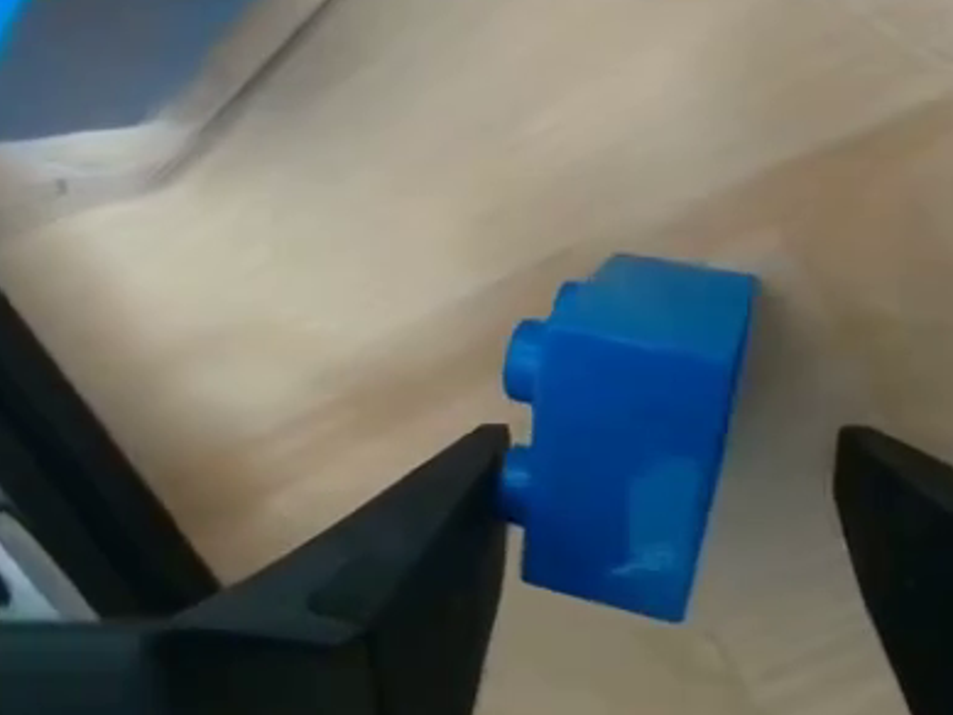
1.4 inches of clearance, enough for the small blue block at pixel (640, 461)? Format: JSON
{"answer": true}
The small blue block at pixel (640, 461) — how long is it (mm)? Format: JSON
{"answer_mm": 41}
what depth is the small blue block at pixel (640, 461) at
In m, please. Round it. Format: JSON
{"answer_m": 0.08}
